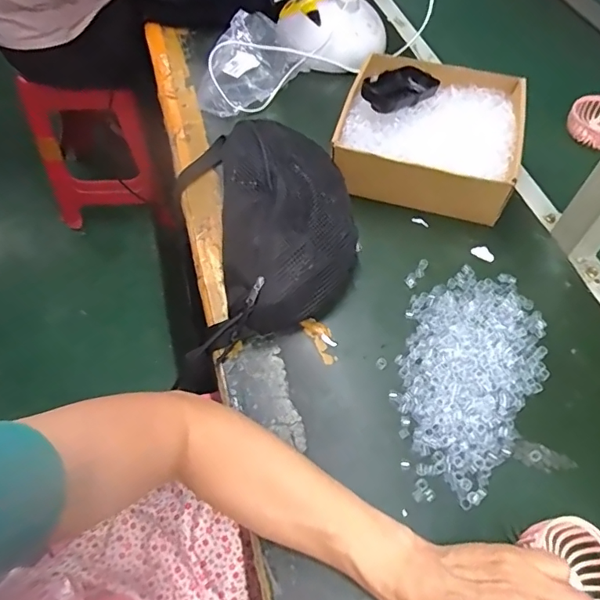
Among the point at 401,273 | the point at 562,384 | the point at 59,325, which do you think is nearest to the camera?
the point at 562,384

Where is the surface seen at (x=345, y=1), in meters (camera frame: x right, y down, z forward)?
(0.064, -0.422, 0.685)

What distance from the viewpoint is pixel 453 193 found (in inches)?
21.41

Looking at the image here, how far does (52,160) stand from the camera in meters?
1.281

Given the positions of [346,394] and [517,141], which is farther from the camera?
[517,141]

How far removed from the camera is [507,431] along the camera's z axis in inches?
16.96

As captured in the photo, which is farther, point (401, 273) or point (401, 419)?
point (401, 273)

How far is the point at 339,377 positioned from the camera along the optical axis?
0.462 meters

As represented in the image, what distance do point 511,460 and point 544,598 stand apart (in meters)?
0.134

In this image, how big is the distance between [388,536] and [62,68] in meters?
1.154

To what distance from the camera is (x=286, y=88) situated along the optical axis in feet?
2.309

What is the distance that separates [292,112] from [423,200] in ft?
0.862

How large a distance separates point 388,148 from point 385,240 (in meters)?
0.103

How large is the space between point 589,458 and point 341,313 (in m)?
0.257

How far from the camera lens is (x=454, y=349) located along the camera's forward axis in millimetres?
463

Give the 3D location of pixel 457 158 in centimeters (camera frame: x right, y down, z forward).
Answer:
(17.2, -15.5, 53.2)

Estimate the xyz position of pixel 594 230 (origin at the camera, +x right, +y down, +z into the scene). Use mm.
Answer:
(311, -73, 513)

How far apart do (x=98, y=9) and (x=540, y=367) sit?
111.5 centimetres

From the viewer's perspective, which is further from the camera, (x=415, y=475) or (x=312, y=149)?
(x=312, y=149)

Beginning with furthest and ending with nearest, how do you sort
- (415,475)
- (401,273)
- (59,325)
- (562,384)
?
1. (59,325)
2. (401,273)
3. (562,384)
4. (415,475)

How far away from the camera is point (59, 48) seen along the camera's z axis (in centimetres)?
100.6

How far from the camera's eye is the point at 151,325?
1295mm

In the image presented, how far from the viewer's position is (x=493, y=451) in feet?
1.383
